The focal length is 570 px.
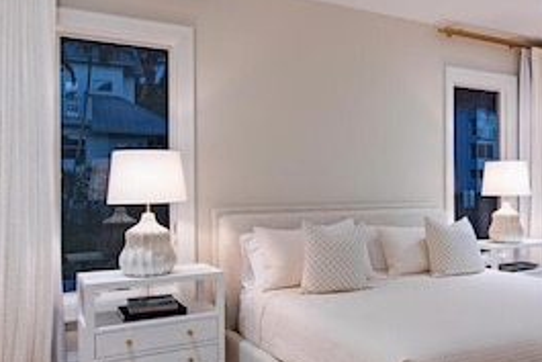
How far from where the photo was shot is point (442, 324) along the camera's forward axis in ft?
8.38

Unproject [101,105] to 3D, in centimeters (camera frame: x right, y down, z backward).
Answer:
(-106, -50, -408)

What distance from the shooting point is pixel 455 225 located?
4.03m

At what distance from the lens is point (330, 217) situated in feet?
14.0

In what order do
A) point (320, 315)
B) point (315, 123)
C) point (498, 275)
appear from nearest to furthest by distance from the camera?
point (320, 315)
point (498, 275)
point (315, 123)

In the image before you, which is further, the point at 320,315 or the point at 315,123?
the point at 315,123

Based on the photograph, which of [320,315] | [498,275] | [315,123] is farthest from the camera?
[315,123]

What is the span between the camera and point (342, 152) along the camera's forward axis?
4.60m

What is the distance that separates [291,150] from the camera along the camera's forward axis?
441cm

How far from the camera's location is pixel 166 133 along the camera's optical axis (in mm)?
4165

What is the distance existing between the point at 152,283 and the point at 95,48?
163 centimetres

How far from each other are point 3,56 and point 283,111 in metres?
1.77

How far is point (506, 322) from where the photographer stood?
253 cm

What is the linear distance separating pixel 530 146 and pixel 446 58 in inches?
49.7

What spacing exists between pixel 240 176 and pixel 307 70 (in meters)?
0.99

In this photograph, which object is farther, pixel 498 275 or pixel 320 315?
pixel 498 275

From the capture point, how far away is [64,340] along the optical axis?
147 inches

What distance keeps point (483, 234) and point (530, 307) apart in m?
2.73

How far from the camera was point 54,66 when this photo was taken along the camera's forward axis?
12.1ft

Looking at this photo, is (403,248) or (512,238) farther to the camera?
(512,238)

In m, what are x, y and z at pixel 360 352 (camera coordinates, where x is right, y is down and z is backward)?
(0.41, 0.75, -2.45)

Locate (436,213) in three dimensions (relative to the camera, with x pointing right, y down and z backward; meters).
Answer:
(1.41, 0.28, -4.62)

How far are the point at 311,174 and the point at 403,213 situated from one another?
851mm
